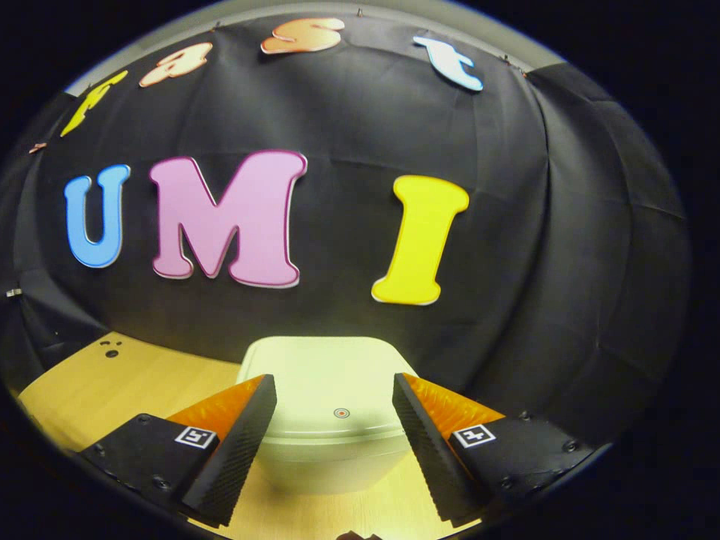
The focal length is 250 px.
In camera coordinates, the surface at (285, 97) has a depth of thirteen inches.
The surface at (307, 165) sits fifteen inches from the camera.
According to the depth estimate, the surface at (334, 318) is twenty inches from the camera.
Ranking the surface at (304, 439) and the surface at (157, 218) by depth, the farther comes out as the surface at (157, 218).
